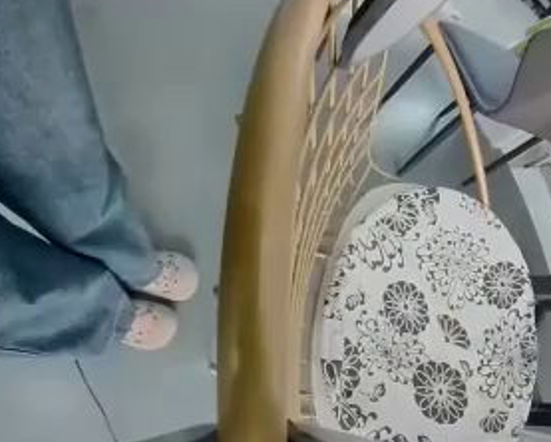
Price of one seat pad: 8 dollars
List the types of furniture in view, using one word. Chairs
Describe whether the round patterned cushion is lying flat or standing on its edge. The cushion is lying flat on the chair seat.
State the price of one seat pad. One seat pad costs 8 dollars.
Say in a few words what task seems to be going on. Possibly handling a chair or its cushion
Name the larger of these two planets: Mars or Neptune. Neptune is larger
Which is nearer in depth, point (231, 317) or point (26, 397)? point (231, 317)
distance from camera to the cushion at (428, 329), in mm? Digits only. 370
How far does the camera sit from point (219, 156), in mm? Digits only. 963
